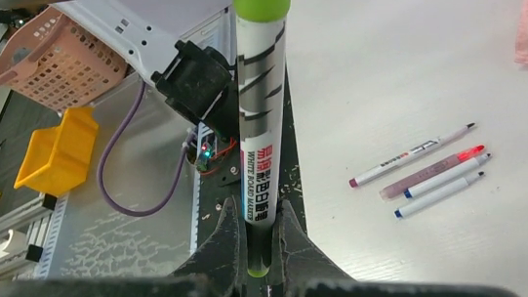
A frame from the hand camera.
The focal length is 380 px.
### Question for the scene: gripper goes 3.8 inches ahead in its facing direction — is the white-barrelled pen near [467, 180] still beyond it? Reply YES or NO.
YES

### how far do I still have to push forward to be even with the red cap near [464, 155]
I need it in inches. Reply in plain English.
In the gripper's forward direction, the gap from the tips to the red cap near [464, 155] measures 5.9 inches.

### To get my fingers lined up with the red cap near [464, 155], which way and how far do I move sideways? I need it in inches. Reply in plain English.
The lateral shift required before the jaws line up with the red cap near [464, 155] is 7.4 inches to the right.

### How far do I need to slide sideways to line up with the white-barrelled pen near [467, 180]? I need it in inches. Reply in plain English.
I need to move sideways to line up with the white-barrelled pen near [467, 180], and the move is 7.4 inches to the right.

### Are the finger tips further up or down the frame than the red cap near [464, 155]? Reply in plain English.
The finger tips are further down in the frame.

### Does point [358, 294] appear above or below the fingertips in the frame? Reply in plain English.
In the frame, point [358, 294] is below the fingertips.

